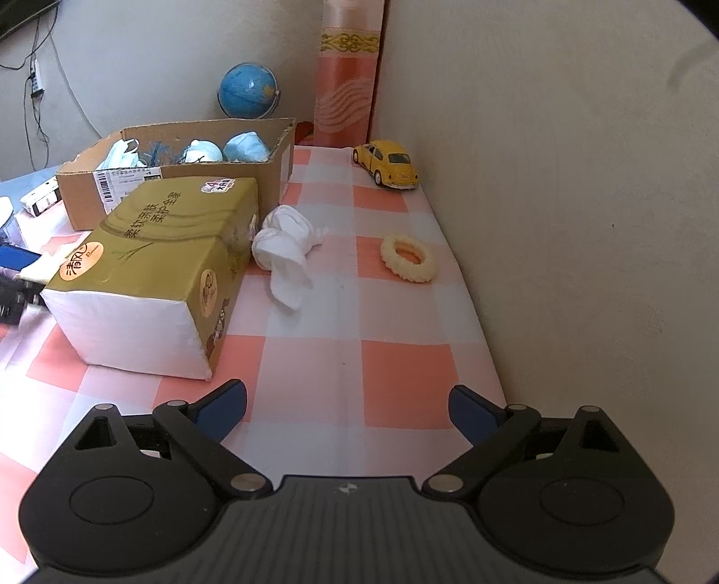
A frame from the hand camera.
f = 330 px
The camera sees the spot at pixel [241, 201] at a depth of 0.193 metres.
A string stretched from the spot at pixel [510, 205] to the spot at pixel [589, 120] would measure 0.087 metres.
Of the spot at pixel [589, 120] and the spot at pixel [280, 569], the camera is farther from the spot at pixel [589, 120].
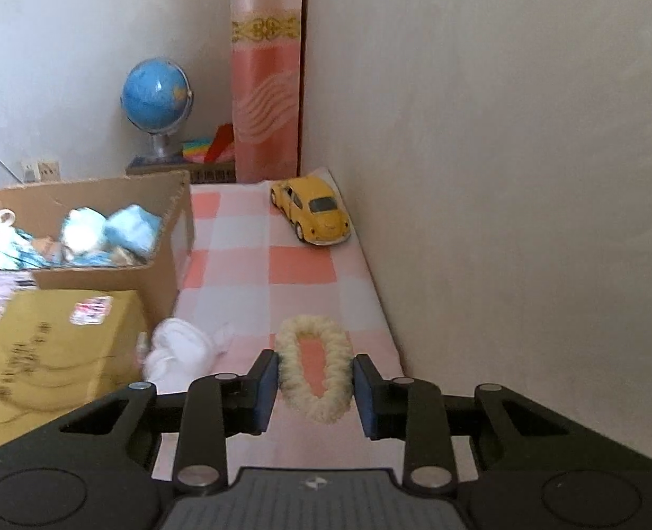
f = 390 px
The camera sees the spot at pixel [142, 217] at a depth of 0.269 metres.
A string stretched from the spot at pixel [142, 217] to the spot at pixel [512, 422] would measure 0.271 metres.
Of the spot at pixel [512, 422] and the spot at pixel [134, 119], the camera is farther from the spot at pixel [134, 119].
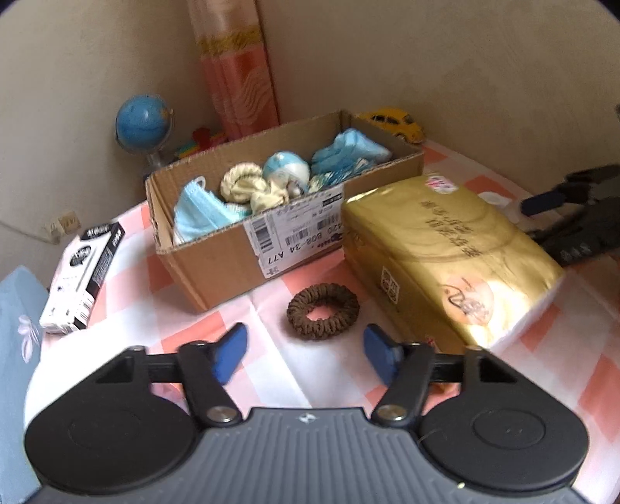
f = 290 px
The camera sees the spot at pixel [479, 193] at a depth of 0.276 metres.
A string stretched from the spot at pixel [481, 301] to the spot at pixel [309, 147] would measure 0.255 metres.
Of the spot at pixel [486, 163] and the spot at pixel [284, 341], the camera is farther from the spot at pixel [486, 163].
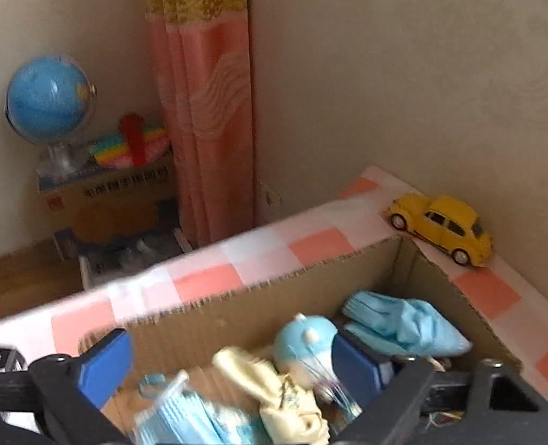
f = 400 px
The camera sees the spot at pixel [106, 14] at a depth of 0.843 metres.
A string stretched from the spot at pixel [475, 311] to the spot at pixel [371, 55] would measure 0.346 metres.
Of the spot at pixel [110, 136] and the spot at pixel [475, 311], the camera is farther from the spot at pixel [110, 136].
